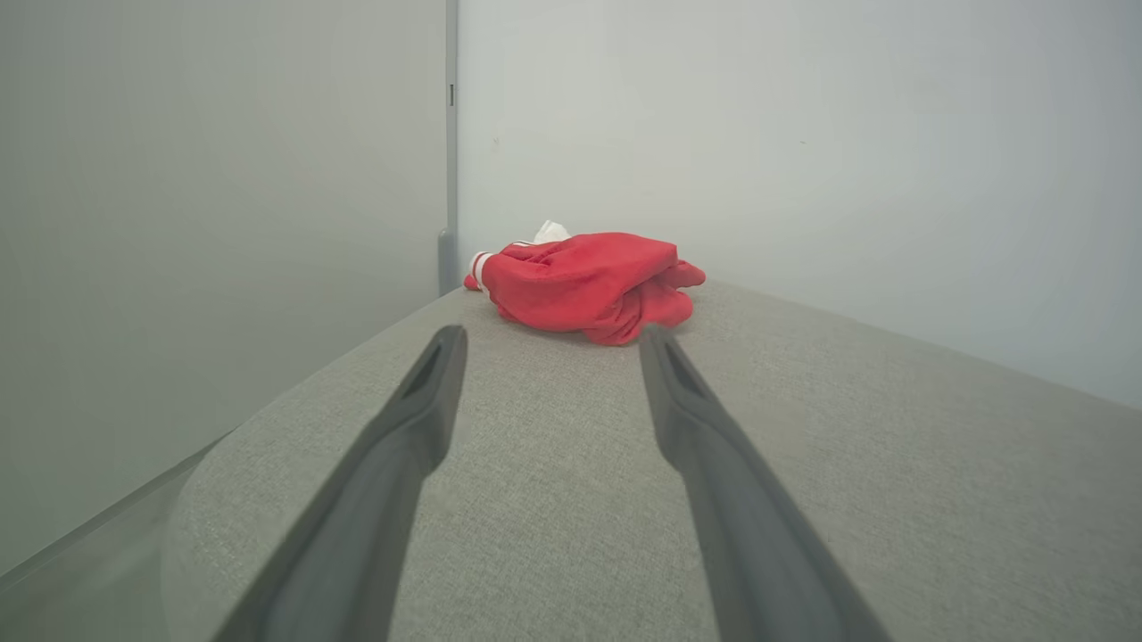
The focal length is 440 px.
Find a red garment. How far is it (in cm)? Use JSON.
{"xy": [592, 283], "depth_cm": 35.2}
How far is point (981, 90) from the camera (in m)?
0.48
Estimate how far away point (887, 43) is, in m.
0.51
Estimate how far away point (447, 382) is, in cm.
8.7
